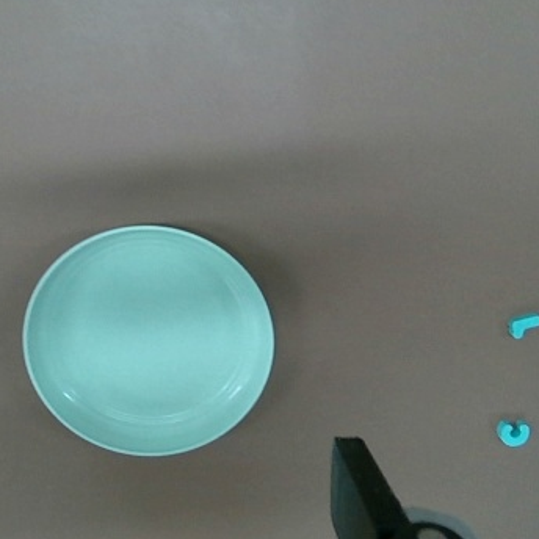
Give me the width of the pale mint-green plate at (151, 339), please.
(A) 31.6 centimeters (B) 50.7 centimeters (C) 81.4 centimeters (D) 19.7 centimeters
D
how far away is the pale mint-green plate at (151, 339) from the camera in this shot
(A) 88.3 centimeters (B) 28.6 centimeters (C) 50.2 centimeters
C
